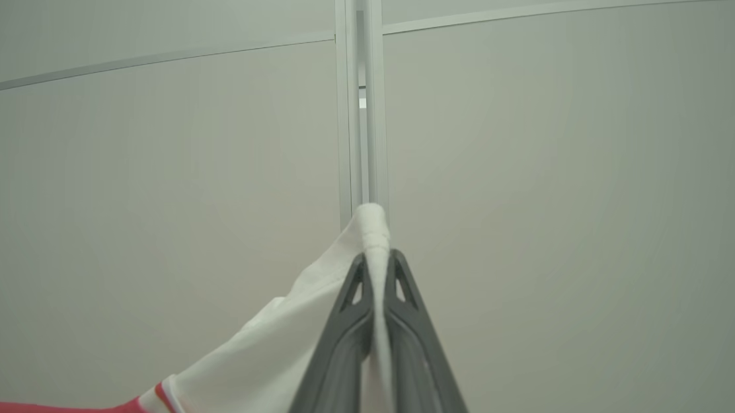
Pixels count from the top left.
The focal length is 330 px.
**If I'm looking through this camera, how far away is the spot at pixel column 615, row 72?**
Somewhere near 0.462 metres.

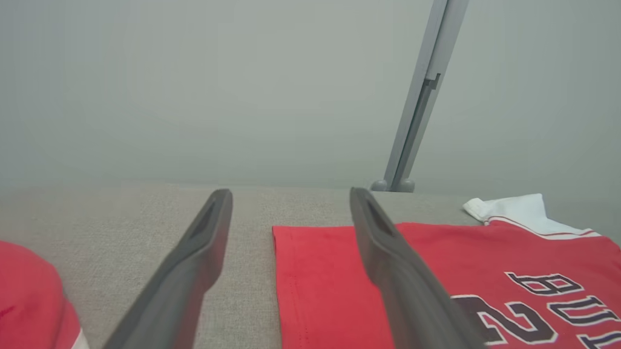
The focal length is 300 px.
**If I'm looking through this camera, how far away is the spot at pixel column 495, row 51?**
Somewhere near 0.641 metres.

